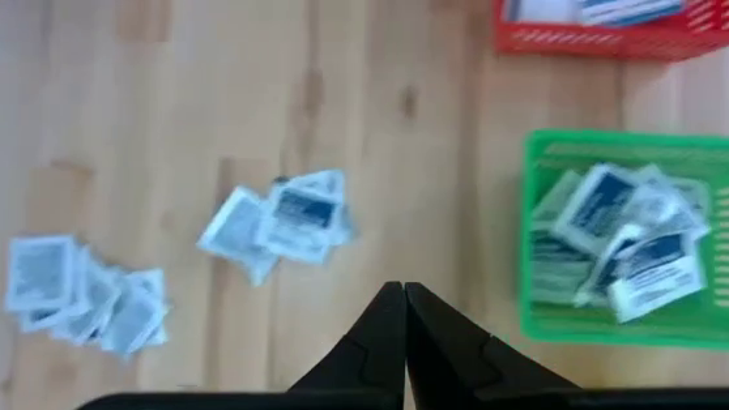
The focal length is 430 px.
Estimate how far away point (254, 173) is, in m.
0.290
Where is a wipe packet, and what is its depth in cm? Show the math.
Position in the image: (659, 268)
Endpoints: (609, 294), (696, 254)
Span in pixels = √((696 − 609)² + (294 − 254)²) = 96 px
Real span ≈ 5.5 cm
Depth = focal length × real span ÷ span in pixels = 430 × 5.5 ÷ 96 = 24.6 cm
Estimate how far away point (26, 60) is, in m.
0.301
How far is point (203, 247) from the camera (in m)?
0.283
